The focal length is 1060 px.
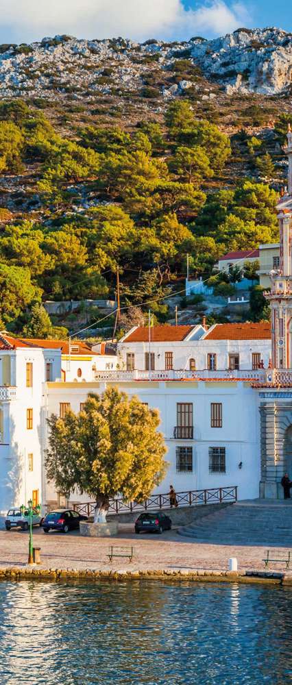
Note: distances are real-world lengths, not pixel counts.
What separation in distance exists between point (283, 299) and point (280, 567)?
18.0m

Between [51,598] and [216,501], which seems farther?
[216,501]

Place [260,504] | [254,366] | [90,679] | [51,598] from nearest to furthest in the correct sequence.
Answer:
[90,679] → [51,598] → [260,504] → [254,366]

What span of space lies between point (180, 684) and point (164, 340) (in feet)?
150

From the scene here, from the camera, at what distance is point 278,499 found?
53.3m

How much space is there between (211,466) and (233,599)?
1891cm

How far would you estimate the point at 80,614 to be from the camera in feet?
121

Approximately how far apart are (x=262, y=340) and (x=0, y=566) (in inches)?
1276

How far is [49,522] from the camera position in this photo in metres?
52.7

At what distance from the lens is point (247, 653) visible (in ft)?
107

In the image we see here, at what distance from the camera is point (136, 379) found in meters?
60.4

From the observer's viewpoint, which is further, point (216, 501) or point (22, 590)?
point (216, 501)

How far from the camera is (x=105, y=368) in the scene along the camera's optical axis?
7181cm

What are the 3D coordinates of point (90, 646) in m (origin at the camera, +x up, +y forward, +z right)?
(-9.64, 33.50, -1.77)

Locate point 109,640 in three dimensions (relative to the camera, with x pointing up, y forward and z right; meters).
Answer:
(-9.57, 33.94, -1.18)

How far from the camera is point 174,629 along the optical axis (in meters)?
34.8

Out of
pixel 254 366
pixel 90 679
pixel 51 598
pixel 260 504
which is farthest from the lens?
pixel 254 366

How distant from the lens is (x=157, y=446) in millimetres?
52031

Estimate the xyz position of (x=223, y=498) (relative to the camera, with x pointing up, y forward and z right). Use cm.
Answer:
(-817, 5544, 404)

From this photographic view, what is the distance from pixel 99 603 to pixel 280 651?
26.7 ft

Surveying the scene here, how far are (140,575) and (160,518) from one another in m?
9.78

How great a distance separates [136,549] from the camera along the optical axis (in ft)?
153

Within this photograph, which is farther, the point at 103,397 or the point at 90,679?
the point at 103,397
